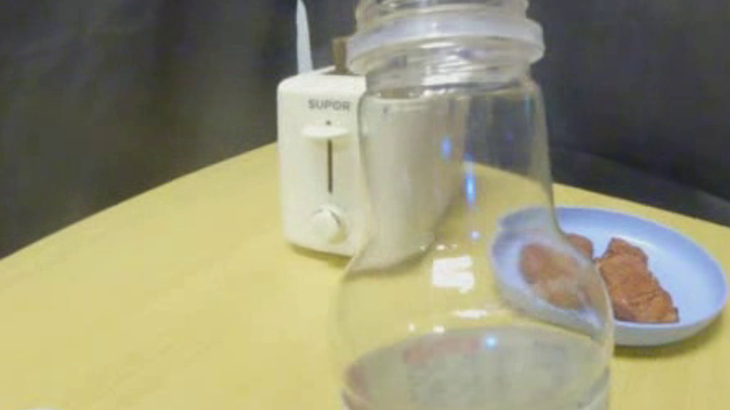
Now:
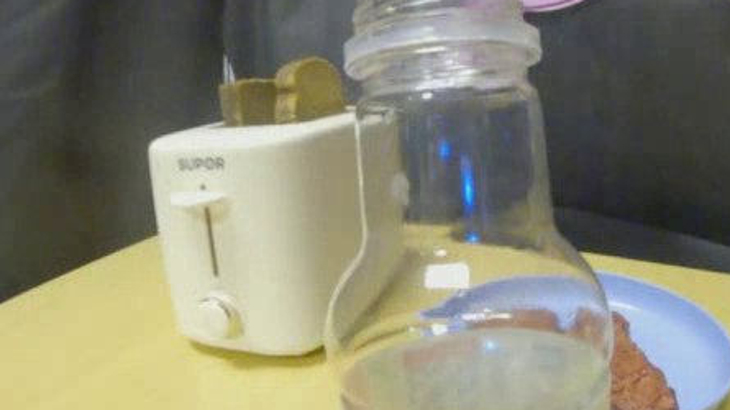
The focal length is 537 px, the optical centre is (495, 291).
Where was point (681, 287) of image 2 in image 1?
[694, 234]
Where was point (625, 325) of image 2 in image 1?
[644, 258]
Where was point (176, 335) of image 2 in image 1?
[283, 241]
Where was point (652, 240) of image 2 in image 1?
[674, 195]
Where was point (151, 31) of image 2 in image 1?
out of view
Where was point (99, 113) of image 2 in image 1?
[190, 49]
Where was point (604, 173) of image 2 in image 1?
[639, 132]
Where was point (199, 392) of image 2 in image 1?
[306, 290]
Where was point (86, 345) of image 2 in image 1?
[189, 252]
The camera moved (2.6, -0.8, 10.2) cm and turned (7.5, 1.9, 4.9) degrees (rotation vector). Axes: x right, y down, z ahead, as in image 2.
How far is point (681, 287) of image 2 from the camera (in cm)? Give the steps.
In image 1: (694, 234)
Lens distortion: too large to triangulate
Estimated depth: about 45.5 cm
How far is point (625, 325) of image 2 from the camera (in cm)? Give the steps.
In image 1: (644, 258)
Lens distortion: small
Without the rotation = (644, 258) rotated by (-7.5, -1.9, -4.9) degrees = (625, 317)
Shift in y = 317 - 325 = -8 px, too small to triangulate
Estimated depth: about 36.7 cm
